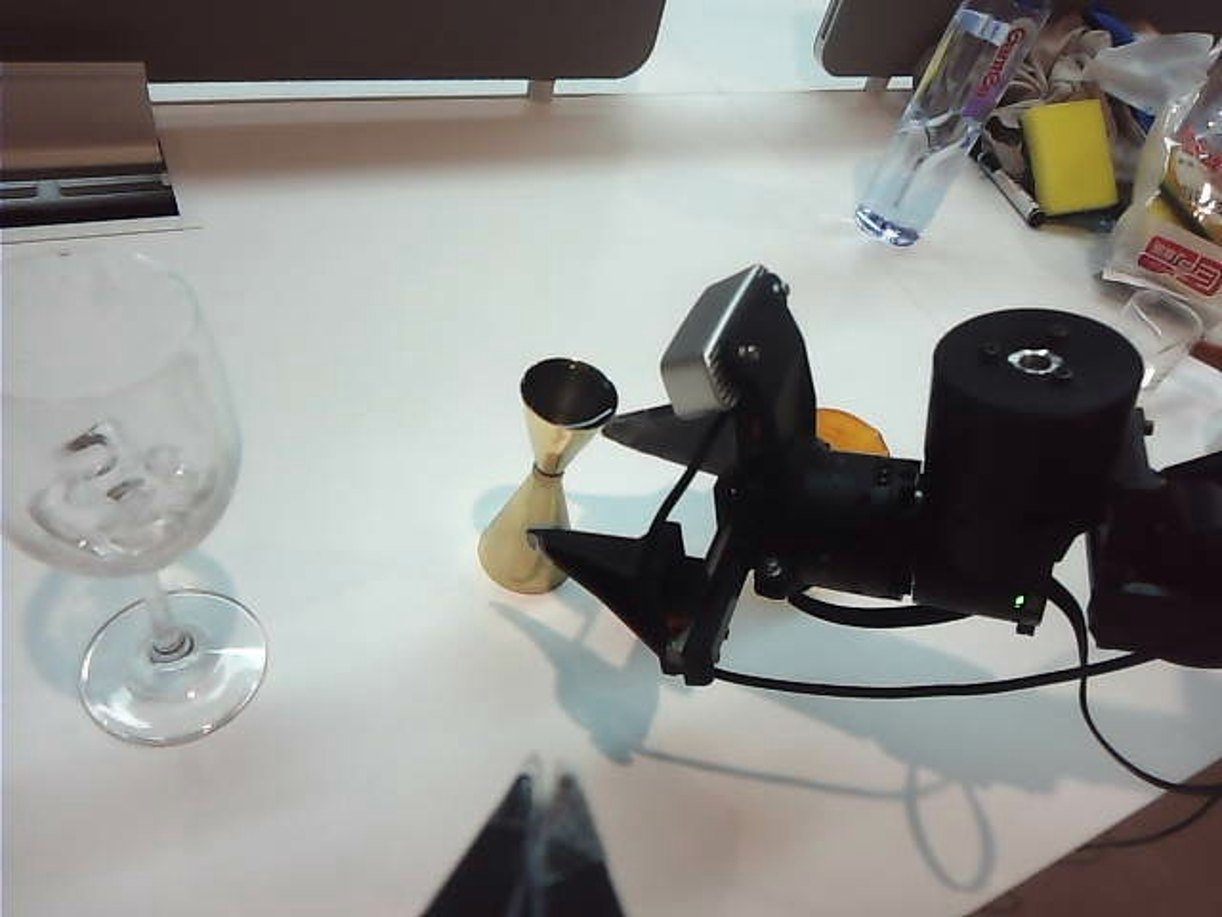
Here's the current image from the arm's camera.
Q: If a card slides sideways across the lens and the yellow sponge is still visible after the jigger is hidden, which side did the card come from, left or right?
A: left
B: right
A: A
Q: Is it false that the yellow sponge sits left of the photo's centre?
A: yes
B: no
A: A
Q: If air were blown at the bottle seen at (986,42) from the outside inward toward the photo's middle, which way would the bottle seen at (986,42) be pushed, left or right?
A: left
B: right
A: A
Q: Would sliding the jigger rightward in the image start closing the horizontal gap to the bottle seen at (986,42)?
A: yes
B: no
A: A
Q: If a depth cutoff kept only the closer of the yellow sponge and the jigger, would the yellow sponge be kept?
A: no
B: yes
A: A
Q: A robot must reject the incorrect claim about distance to the camera. Which does it reject: the jigger is nearer or the yellow sponge is nearer?
A: the yellow sponge is nearer
B: the jigger is nearer
A: A
